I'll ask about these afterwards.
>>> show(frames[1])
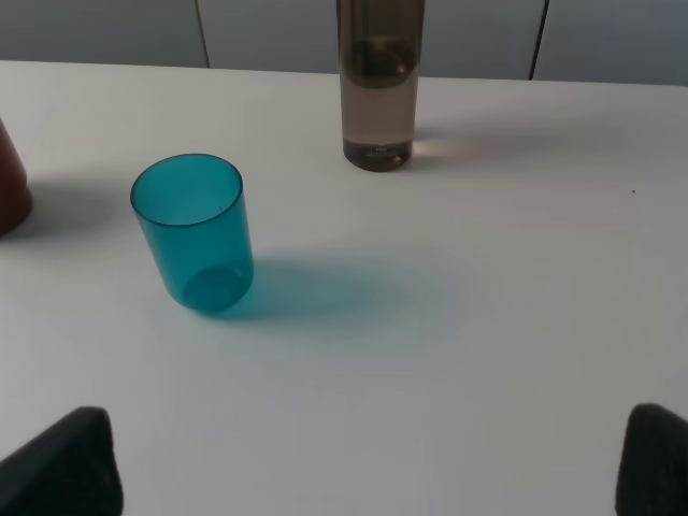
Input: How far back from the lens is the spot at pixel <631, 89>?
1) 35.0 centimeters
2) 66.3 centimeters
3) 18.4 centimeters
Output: 2)
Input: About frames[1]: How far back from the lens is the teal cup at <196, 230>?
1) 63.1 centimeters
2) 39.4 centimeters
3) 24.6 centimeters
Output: 2)
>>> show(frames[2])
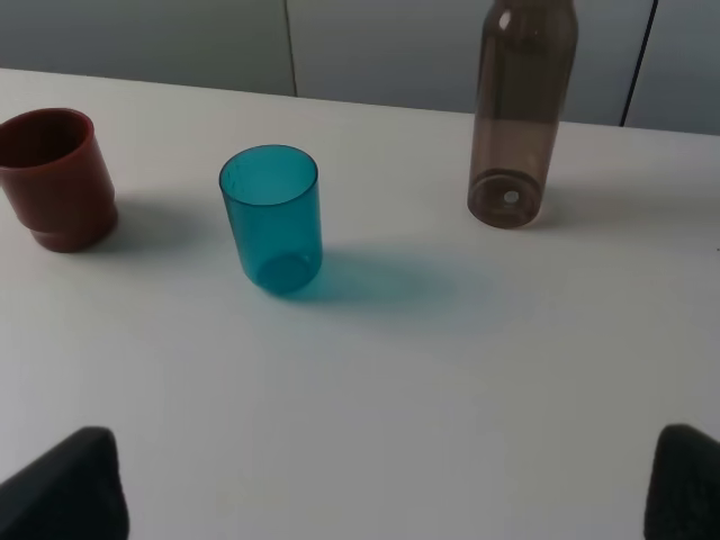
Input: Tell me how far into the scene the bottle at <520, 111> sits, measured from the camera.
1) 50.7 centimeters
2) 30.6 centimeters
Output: 1)
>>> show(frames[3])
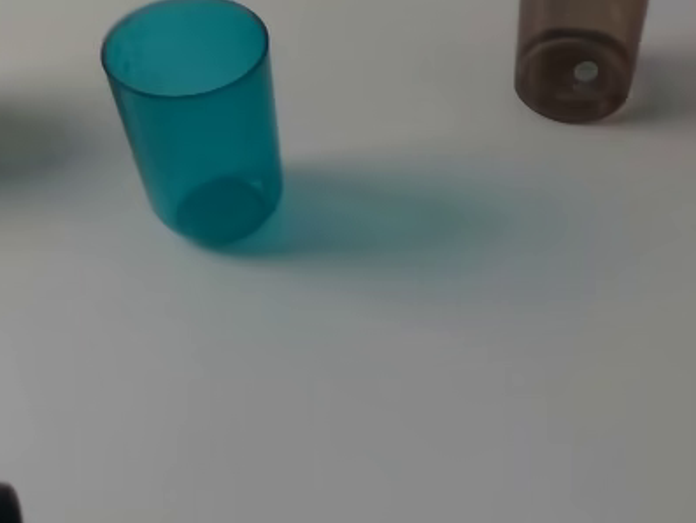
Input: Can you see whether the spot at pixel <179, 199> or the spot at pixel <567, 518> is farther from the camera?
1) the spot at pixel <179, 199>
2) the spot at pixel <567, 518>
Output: 1)
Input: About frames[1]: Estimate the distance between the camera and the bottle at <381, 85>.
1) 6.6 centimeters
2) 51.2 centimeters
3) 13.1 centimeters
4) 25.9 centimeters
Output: 2)
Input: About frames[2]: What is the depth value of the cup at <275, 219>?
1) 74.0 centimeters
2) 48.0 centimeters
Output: 2)
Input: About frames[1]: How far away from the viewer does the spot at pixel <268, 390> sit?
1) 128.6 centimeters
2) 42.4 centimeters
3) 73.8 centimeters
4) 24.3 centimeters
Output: 2)
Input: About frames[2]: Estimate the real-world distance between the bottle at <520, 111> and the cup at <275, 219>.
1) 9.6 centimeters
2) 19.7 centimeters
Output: 2)
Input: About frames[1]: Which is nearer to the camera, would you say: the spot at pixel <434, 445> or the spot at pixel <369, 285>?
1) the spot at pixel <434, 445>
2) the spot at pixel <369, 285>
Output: 1)
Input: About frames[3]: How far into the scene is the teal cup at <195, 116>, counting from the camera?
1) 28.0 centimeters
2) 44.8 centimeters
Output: 2)
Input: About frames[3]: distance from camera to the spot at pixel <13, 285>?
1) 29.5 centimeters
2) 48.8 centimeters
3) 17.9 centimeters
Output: 2)
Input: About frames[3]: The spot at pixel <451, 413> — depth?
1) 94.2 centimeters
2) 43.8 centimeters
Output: 2)
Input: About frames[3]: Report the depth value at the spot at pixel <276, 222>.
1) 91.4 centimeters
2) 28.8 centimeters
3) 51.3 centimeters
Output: 3)
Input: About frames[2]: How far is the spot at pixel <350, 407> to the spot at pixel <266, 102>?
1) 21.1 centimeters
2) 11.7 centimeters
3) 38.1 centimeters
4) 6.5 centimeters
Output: 3)
